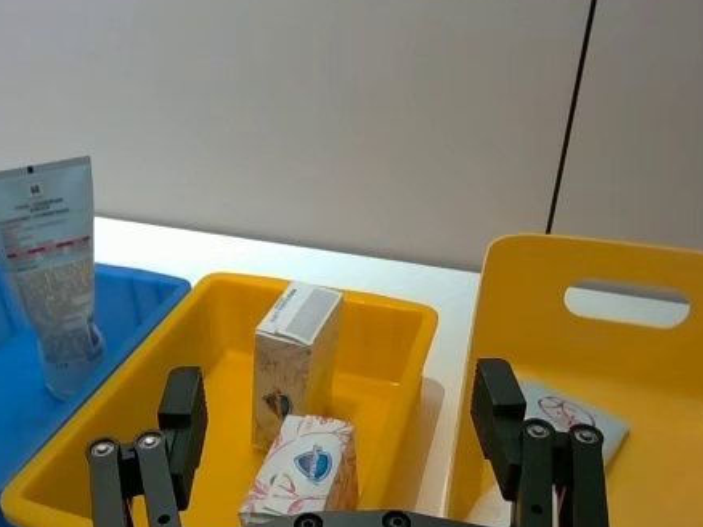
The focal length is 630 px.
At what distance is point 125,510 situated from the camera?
0.134m

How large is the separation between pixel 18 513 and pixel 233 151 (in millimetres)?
403

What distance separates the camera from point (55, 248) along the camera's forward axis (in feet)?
1.247

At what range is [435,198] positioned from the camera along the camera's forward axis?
57.1 cm

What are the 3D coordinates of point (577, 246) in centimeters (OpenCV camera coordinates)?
(14.2, -1.0, 40.8)

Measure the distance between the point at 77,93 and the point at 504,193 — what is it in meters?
0.431

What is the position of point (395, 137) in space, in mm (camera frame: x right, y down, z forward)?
(37, -108, 556)

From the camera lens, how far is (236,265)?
0.619 m

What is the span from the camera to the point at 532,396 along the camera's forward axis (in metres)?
0.431

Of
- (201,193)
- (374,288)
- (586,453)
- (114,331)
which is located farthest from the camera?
(201,193)

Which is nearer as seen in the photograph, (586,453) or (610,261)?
(586,453)

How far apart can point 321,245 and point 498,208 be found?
17.8cm

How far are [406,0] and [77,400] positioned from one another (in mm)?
375

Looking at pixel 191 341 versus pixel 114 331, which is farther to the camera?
pixel 114 331

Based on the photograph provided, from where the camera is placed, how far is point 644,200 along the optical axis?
0.512 metres

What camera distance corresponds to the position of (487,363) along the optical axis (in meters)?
0.176

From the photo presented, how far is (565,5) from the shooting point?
469mm

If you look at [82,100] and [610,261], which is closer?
[610,261]

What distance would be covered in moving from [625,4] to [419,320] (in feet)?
0.857

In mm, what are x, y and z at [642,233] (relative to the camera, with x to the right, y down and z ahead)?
(235, -23, 525)

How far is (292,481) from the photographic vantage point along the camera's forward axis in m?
0.247

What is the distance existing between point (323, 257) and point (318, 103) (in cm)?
14.7

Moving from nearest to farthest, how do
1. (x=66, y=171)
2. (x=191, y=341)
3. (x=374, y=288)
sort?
(x=66, y=171) < (x=191, y=341) < (x=374, y=288)
